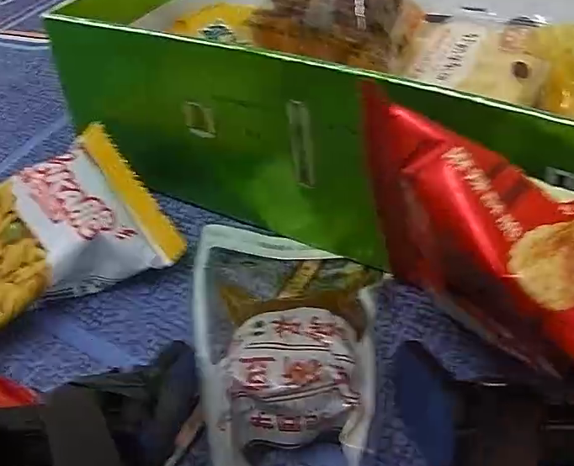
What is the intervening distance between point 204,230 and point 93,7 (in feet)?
0.32

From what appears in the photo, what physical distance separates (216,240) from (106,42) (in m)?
0.07

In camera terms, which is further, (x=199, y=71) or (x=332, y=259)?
(x=332, y=259)

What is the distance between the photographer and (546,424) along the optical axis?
81 mm

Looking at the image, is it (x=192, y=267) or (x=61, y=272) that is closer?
(x=61, y=272)

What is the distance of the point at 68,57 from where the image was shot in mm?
211

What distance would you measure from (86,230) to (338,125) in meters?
0.08

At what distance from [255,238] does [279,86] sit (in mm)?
60

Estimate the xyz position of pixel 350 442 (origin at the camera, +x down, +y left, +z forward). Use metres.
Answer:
(0.048, -0.014, 0.139)

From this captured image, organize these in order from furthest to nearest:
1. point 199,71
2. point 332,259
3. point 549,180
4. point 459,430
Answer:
point 332,259
point 199,71
point 549,180
point 459,430

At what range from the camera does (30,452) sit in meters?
0.08

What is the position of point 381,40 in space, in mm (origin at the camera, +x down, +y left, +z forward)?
(-57, -28, 181)

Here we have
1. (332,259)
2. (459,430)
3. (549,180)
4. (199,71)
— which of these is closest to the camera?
(459,430)

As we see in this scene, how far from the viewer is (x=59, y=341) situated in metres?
0.18

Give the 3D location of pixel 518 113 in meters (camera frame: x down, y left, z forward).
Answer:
(-0.026, -0.052, 0.133)

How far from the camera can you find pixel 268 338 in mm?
136

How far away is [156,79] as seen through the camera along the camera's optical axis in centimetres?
19.1

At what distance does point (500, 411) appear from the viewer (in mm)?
83

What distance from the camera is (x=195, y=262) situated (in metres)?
0.20

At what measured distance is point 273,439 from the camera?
0.14 metres

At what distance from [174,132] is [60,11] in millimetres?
67

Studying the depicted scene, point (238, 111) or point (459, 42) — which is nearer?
point (238, 111)

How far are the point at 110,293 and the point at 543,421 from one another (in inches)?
5.92
